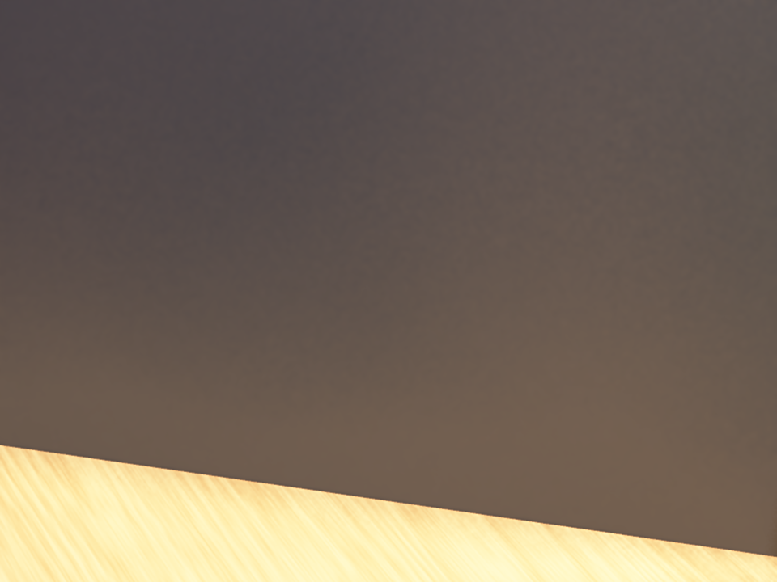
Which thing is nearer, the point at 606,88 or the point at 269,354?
the point at 606,88

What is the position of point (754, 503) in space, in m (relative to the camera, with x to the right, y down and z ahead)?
(0.108, 0.063, 0.476)

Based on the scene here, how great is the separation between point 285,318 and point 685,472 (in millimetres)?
126

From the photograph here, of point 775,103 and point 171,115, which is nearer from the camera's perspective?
point 775,103

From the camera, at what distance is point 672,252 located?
0.430 meters

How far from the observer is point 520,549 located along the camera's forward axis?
0.490 metres

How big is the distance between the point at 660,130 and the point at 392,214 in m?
0.078

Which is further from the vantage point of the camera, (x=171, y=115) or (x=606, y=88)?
(x=171, y=115)

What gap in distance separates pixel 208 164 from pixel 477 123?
7.8cm

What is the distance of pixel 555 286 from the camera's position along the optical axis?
44.5 cm

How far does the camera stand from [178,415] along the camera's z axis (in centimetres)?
50.3

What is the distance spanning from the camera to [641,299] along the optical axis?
44.1cm

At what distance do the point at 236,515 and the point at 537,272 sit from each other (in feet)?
0.426

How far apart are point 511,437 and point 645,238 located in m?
0.084

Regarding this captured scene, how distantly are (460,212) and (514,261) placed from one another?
0.021 meters

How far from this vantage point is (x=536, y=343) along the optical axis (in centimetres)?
45.8

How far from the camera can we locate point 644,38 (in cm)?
39.6

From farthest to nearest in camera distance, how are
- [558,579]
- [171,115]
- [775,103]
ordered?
[558,579], [171,115], [775,103]

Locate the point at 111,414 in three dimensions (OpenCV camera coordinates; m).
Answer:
(-0.088, 0.039, 0.509)

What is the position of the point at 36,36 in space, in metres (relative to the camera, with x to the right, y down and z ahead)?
(-0.095, -0.068, 0.432)

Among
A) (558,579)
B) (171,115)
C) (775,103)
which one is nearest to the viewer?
(775,103)

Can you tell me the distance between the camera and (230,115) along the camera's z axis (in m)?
0.434

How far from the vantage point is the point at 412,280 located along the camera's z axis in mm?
454
